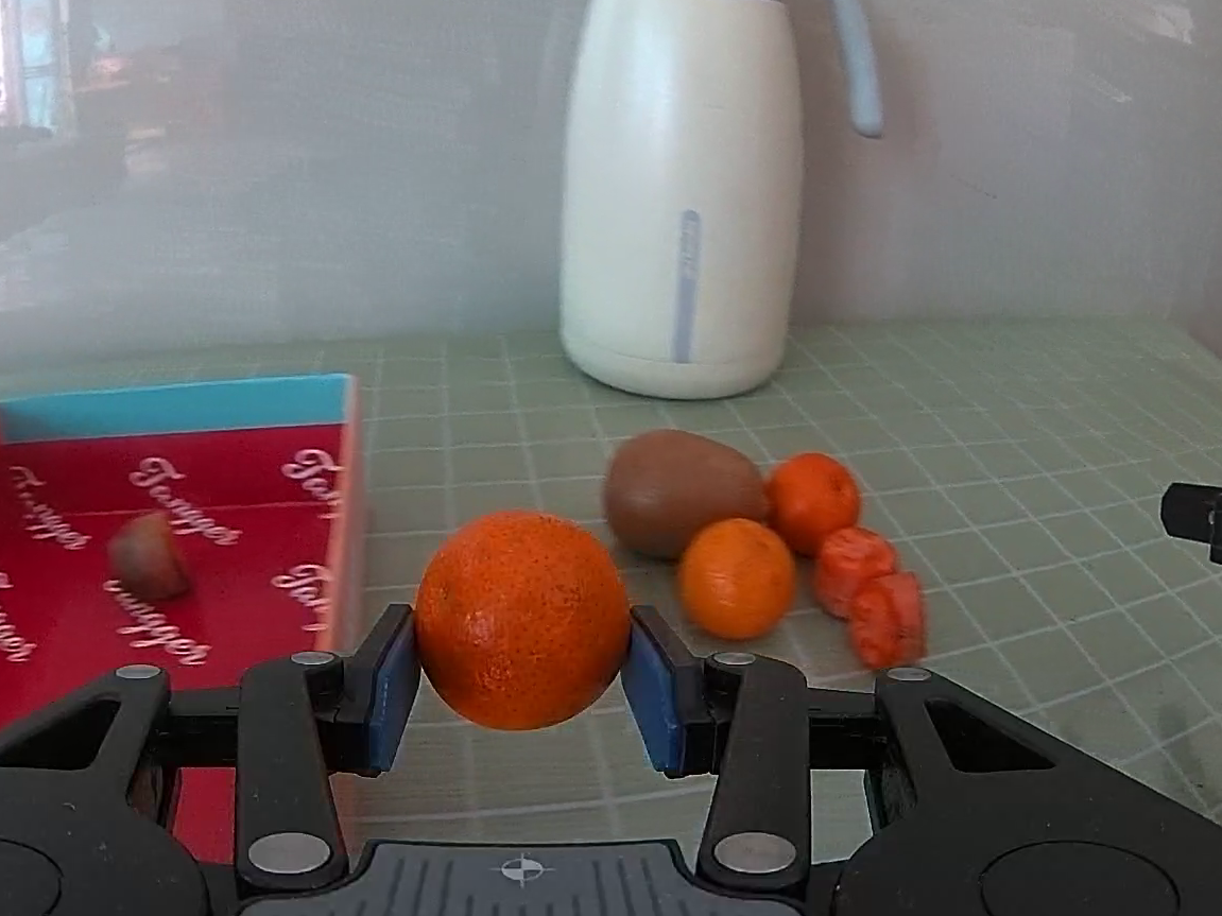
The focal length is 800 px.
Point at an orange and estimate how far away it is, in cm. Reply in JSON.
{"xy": [520, 598], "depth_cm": 12.1}
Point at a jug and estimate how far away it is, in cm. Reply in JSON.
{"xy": [680, 234], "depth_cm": 36.5}
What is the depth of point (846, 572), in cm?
24.8
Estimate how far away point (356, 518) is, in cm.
25.0
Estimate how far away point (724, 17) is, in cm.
33.0
